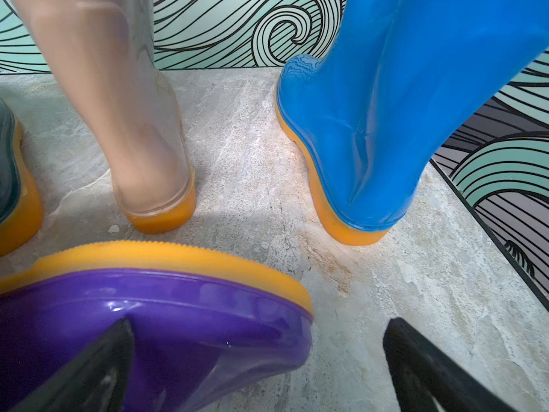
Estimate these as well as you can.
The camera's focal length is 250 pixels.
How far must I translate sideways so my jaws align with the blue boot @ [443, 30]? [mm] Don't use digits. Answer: right seventy-six millimetres
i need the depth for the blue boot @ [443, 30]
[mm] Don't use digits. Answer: one hundred two millimetres
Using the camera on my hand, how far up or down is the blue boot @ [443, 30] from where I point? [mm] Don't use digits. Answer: up ninety-six millimetres
